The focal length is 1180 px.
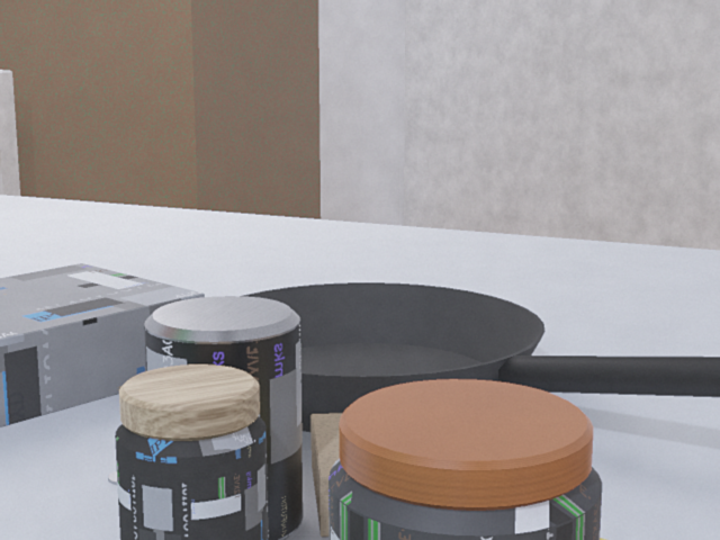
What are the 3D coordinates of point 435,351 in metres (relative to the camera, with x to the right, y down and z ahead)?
(0.056, 0.060, 0.872)

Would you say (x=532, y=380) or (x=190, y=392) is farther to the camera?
(x=532, y=380)

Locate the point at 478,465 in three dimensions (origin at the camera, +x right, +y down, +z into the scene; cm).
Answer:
(3.3, 5.4, 32.8)

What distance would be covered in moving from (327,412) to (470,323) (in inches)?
7.89

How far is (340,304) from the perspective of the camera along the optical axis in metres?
0.903

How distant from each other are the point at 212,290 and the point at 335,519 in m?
0.736

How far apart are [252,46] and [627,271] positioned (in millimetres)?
1687

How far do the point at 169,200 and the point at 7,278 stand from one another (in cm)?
168.8

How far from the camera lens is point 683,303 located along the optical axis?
1029mm

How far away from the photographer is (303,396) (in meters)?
0.697

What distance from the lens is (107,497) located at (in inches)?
24.49

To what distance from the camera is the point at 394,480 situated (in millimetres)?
335

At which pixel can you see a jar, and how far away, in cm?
(191, 456), 45.8 cm

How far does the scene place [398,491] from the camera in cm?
33.5

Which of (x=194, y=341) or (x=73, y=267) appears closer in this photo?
(x=194, y=341)

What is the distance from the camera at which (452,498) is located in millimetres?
329

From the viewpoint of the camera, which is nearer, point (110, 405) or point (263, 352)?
point (263, 352)

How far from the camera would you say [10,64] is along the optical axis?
2.655 metres
